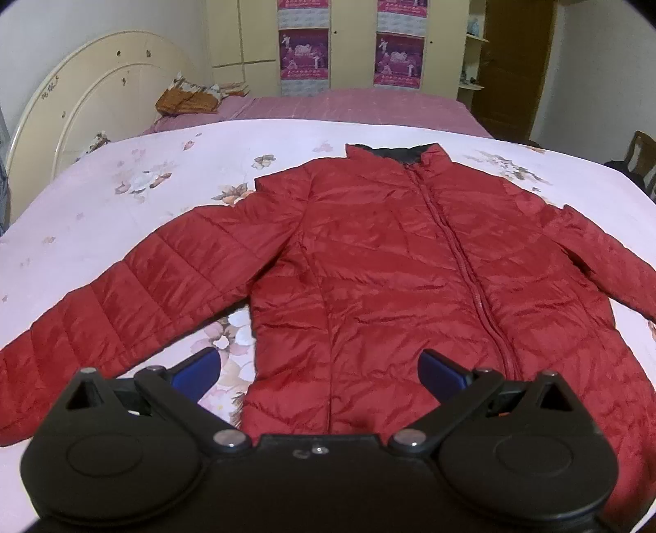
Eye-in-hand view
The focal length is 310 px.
Estimate depth: pixel column 493, row 331. Use a full sentence. Answer: The camera is separated from pixel column 493, row 331 by 0.243 meters.
Say the depth of pixel column 524, row 174. Use a full sentence. Answer: Seen from the camera, pixel column 524, row 174 lies at a depth of 0.501 meters.
Let me know the depth of pixel column 320, row 391. Use a full sentence. Answer: From the viewpoint of this photo, pixel column 320, row 391 is 0.211 meters away.
What's the depth of pixel column 243, row 102 in this frame? Use a full sentence. Answer: In this image, the depth of pixel column 243, row 102 is roughly 1.633 meters.
How far into the scene is pixel column 383, row 322, counting from the camera? Use a full sentence. Answer: From the lens, pixel column 383, row 322 is about 0.252 meters away.
Give the depth of pixel column 351, row 31 relative to the camera. Use a full sentence. Answer: Pixel column 351, row 31 lies at roughly 1.687 meters from the camera.
Give the depth of pixel column 411, row 149 relative to the camera. Use a full sentence. Answer: The estimated depth of pixel column 411, row 149 from the camera is 0.489 meters.
